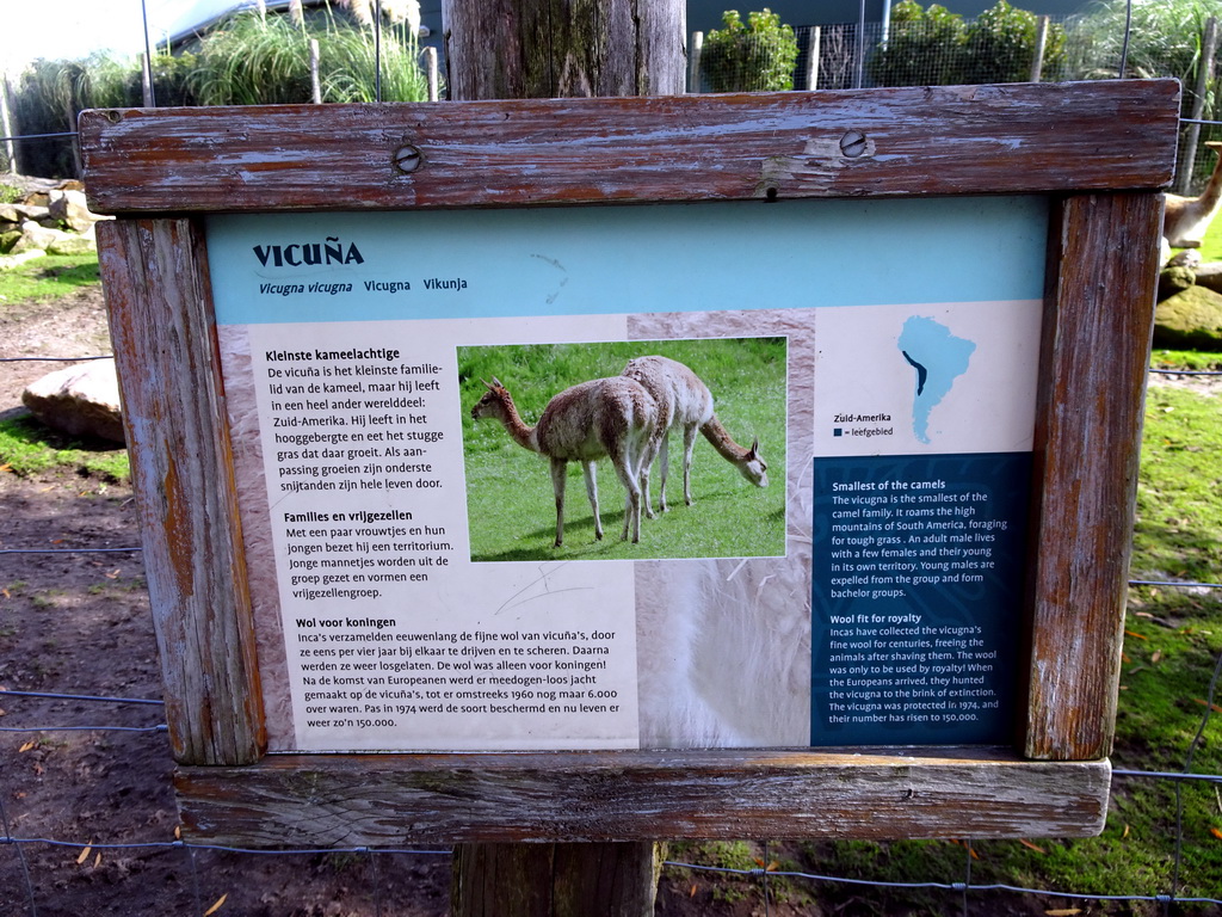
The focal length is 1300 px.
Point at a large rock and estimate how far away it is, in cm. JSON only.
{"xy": [79, 400], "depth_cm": 296.4}
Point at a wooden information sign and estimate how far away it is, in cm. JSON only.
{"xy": [630, 345], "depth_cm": 80.9}
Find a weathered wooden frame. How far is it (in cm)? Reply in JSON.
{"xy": [609, 168], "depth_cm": 77.9}
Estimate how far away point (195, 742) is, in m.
0.878
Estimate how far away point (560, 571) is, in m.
0.838
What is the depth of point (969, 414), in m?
0.815
